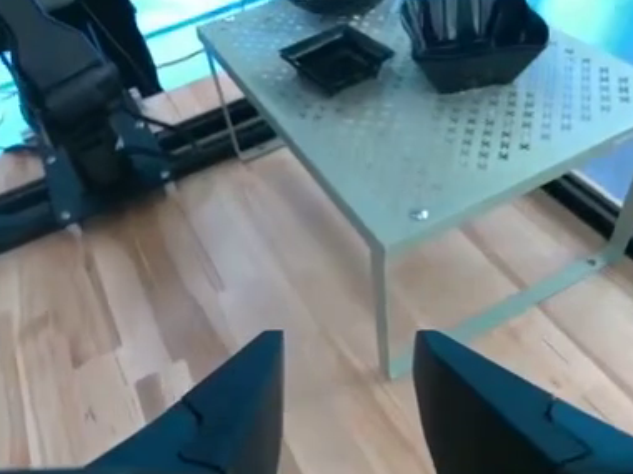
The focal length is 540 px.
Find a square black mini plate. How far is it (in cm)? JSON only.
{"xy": [337, 57], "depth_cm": 40.0}
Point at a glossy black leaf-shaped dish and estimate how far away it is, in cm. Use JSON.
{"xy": [478, 32], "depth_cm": 37.9}
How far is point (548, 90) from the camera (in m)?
0.359
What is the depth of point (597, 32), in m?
2.243
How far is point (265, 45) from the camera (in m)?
0.445
